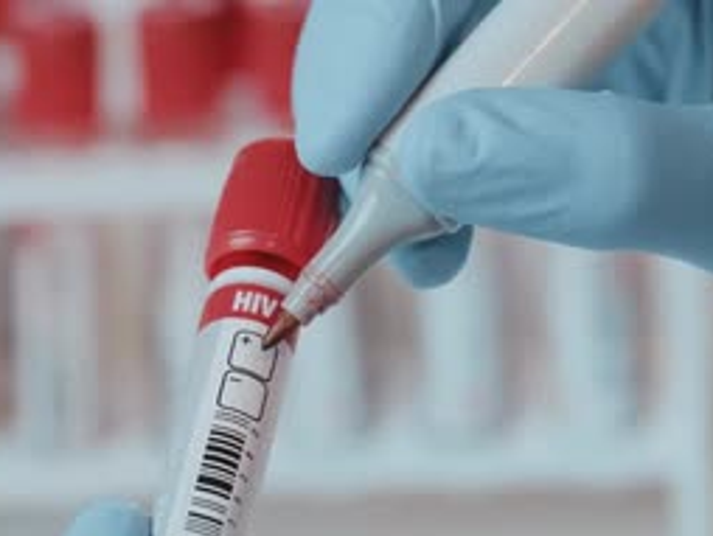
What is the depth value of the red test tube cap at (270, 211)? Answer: approximately 44.8 cm
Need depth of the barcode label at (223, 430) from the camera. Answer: approximately 44.3 cm
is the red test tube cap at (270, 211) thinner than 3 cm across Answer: yes
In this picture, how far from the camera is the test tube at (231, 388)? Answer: approximately 44.3 cm
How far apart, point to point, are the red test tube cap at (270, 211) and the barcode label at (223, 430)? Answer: approximately 3.4 cm
